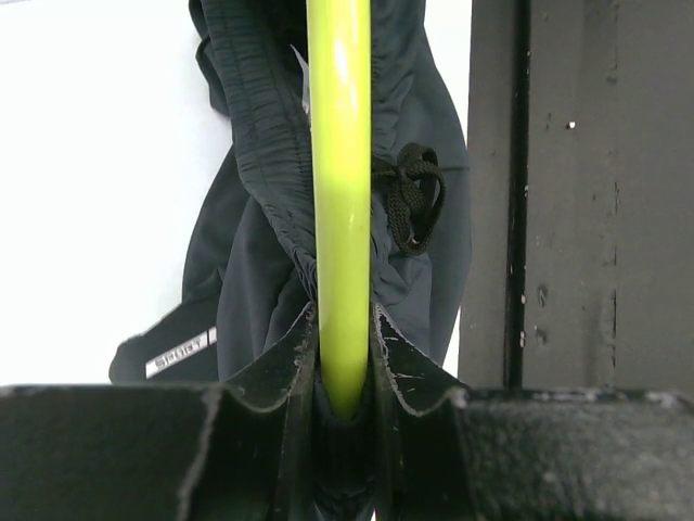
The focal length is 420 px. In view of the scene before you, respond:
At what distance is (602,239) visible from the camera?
0.952 feet

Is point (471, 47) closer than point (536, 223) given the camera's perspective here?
No

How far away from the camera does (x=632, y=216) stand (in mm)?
290

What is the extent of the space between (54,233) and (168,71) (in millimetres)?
154

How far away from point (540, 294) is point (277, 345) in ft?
0.784

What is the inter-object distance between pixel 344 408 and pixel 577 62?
1.044ft

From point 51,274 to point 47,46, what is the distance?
187 mm

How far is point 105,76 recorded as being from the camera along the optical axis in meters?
0.335

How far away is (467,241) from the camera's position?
0.282 metres

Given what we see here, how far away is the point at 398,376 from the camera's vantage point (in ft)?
0.278

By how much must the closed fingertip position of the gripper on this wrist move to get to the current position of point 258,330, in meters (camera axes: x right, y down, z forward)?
(-0.046, 0.017, 0.072)

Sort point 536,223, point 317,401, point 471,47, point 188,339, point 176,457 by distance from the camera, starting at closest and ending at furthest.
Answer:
point 176,457 < point 317,401 < point 188,339 < point 536,223 < point 471,47

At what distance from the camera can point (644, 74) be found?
30.0 cm

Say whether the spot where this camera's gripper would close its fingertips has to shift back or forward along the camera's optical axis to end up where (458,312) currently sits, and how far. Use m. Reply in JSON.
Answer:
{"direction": "forward", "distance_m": 0.152}

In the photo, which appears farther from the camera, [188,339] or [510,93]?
[510,93]

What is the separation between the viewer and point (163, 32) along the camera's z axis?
33.6 centimetres

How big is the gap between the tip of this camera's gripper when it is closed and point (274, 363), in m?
0.059

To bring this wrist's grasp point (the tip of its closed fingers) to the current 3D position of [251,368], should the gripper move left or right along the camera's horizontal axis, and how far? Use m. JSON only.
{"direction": "left", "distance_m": 0.019}

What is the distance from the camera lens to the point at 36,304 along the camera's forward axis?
31.9 centimetres

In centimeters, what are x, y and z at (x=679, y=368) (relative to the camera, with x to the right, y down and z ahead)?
(21.7, 6.9, 27.6)

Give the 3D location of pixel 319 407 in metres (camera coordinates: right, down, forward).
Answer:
(-0.008, 0.035, 0.103)

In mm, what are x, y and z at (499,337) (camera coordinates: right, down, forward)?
(106, 52, 301)

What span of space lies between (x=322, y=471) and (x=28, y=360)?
314 mm

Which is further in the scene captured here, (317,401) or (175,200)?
(175,200)

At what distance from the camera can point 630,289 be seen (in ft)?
0.933

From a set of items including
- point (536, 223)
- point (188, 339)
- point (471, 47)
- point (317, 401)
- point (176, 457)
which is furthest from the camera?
point (471, 47)

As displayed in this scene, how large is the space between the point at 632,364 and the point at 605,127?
16.5 cm
